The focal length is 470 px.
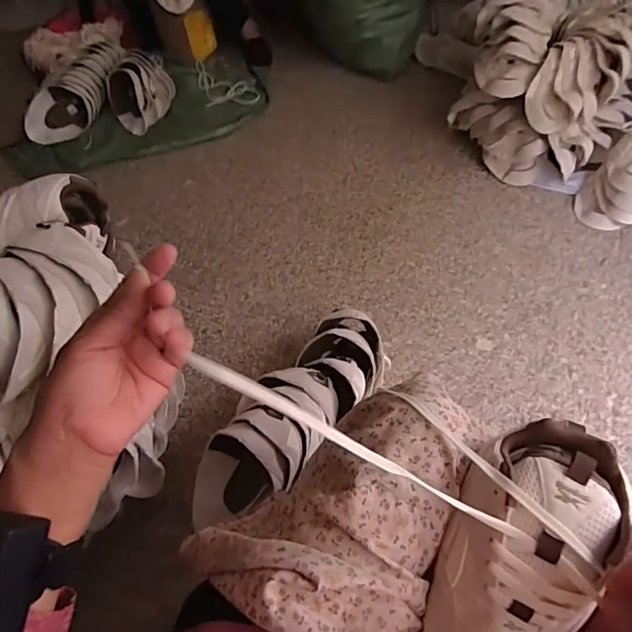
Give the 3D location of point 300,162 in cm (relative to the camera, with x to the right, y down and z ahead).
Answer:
(-4.7, -44.2, 139.1)

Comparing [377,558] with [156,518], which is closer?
[377,558]

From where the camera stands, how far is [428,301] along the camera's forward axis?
1.064 meters

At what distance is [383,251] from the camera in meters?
1.165

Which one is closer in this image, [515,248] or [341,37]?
[515,248]

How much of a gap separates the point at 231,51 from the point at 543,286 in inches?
52.41

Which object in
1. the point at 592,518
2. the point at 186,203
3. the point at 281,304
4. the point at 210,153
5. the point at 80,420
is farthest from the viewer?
the point at 210,153

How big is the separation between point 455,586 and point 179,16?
1.745m

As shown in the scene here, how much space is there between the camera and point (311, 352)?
92.3 cm

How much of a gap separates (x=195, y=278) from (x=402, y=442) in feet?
2.722

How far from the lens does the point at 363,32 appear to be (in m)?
1.563

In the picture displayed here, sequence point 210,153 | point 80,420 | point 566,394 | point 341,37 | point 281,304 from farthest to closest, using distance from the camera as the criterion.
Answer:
point 341,37 > point 210,153 > point 281,304 > point 566,394 > point 80,420

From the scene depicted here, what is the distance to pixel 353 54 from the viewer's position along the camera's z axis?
161.3 centimetres

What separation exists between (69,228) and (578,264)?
104.6cm

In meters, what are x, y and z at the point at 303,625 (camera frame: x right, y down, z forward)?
(-0.009, 0.223, 0.324)

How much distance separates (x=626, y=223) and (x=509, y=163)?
31.6 cm

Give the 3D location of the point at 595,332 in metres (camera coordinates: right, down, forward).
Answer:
(0.577, 0.038, 0.988)

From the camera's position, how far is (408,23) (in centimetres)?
158.7

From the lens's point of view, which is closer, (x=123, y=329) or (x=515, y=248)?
(x=123, y=329)

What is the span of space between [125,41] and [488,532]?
195.1cm

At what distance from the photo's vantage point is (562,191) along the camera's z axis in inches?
49.79

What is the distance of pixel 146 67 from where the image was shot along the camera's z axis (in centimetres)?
152.7

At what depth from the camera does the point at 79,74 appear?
5.042 ft
